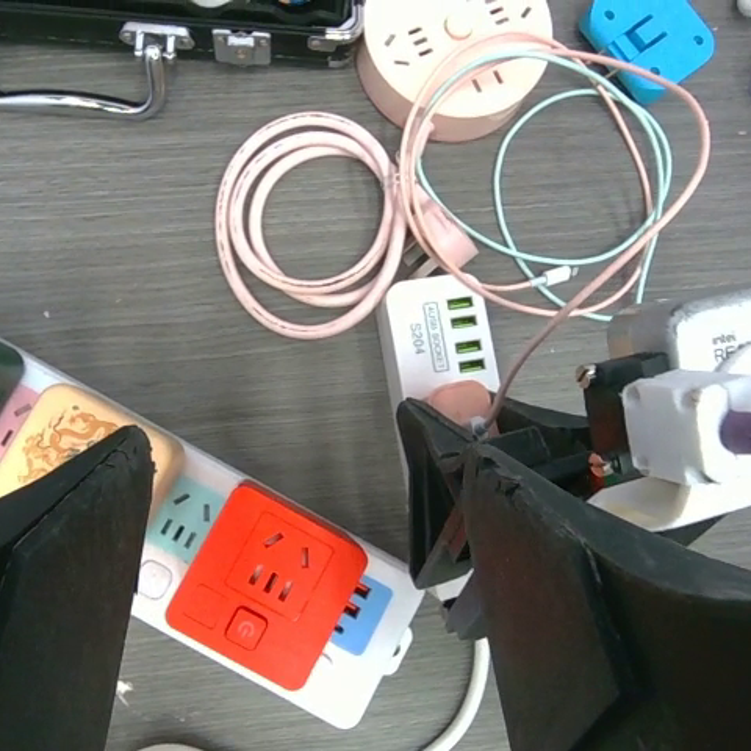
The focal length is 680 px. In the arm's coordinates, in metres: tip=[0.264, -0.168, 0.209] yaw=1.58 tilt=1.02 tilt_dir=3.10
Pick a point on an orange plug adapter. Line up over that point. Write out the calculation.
Orange plug adapter: at (279, 567)
Spot straight below the gripper: (280, 468)
Gap right in the picture ≈ -0.003 m
Gap up in the picture ≈ -0.037 m
Picture right, in the arm's axes = (cos(yaw), sin(yaw)) = (cos(1.58), sin(1.58)) = (-0.009, 1.000)
Picture up, in the arm's axes = (-sin(yaw), cos(yaw)) = (-1.000, -0.009)
Move = gap right × picture right + gap up × picture up = -0.003 × (-0.009, 1.000) + (-0.037) × (-1.000, -0.009) = (0.037, -0.003) m
Goal = tip + move = (0.264, -0.168) + (0.037, -0.003) = (0.301, -0.171) m
Length of the move = √(0.037² + (-0.003)²) = 0.037 m
Already lined up (within 0.02 m)? 0.037 ≥ 0.02, so no
